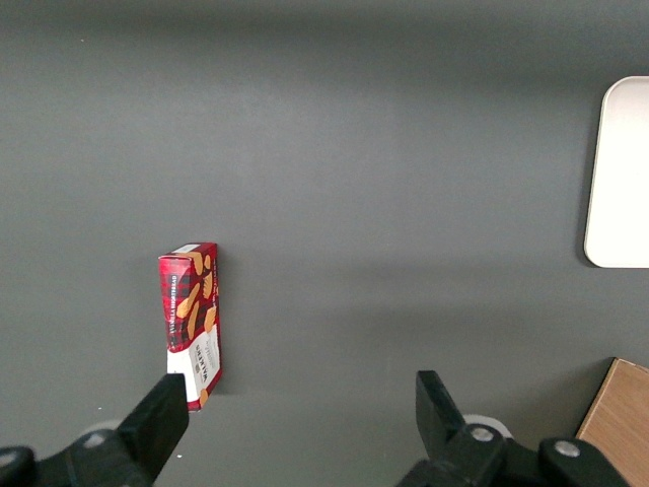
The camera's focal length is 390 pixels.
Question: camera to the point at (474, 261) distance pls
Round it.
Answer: It's 55 cm away.

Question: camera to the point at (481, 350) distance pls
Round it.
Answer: It's 57 cm away.

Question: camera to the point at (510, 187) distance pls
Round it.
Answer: It's 54 cm away.

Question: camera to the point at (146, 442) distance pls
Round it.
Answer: It's 11 cm away.

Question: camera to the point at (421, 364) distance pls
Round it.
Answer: It's 60 cm away.

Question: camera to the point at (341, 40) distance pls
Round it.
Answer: It's 50 cm away.

